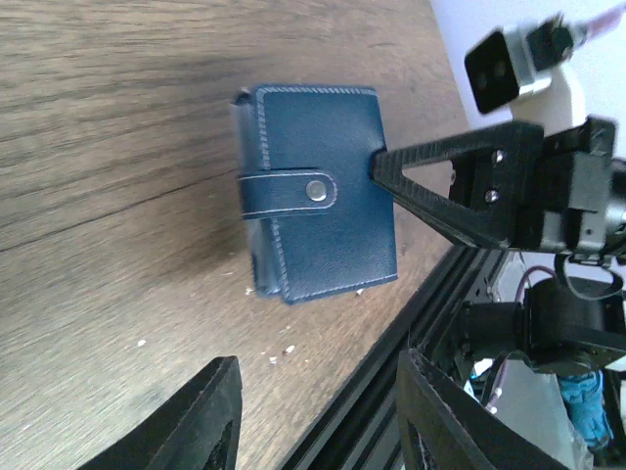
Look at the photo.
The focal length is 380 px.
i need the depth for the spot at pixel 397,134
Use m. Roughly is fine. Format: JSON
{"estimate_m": 0.42}

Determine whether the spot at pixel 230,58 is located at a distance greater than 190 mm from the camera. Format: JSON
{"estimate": true}

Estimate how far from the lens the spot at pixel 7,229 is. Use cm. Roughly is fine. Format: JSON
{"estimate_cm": 16}

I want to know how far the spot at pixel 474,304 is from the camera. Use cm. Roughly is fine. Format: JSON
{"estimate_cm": 44}

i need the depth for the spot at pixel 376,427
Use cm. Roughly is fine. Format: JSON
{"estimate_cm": 31}

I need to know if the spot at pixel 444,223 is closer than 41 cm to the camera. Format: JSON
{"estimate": true}

